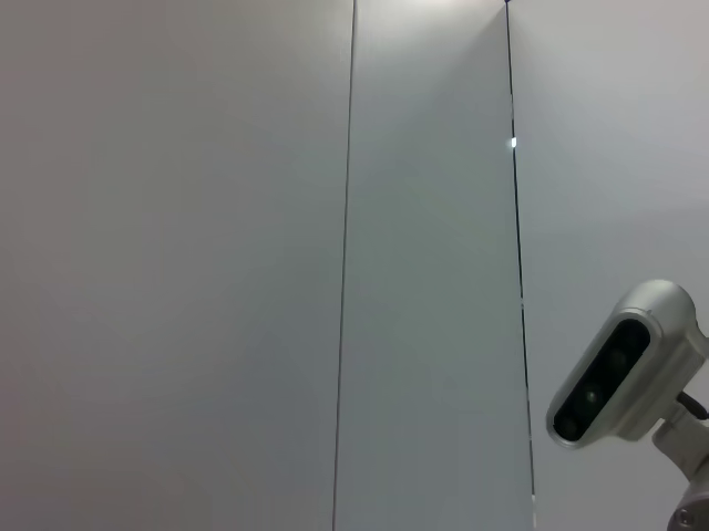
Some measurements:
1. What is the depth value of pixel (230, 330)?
Depth: 0.555 m.
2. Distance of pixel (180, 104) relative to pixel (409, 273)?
Looks like 0.330 m.
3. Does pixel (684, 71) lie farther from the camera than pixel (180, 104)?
yep
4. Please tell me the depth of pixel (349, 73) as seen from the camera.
Pixel (349, 73) sits about 0.743 m away.
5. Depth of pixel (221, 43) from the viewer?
0.602 m or so.
